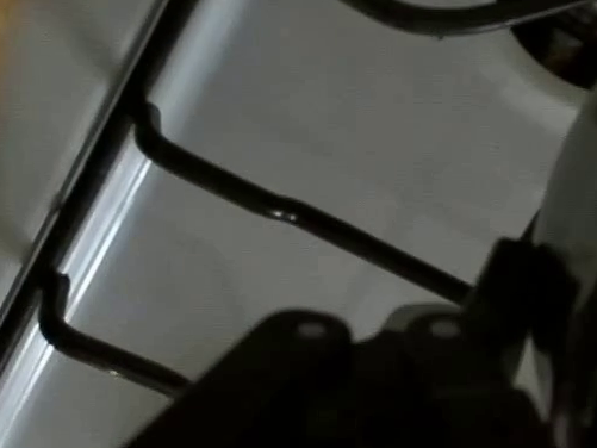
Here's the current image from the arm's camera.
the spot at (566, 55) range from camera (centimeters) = 27.0
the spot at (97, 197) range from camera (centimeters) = 24.8
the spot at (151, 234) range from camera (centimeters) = 27.3
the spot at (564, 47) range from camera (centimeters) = 26.9
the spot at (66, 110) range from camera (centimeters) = 23.4
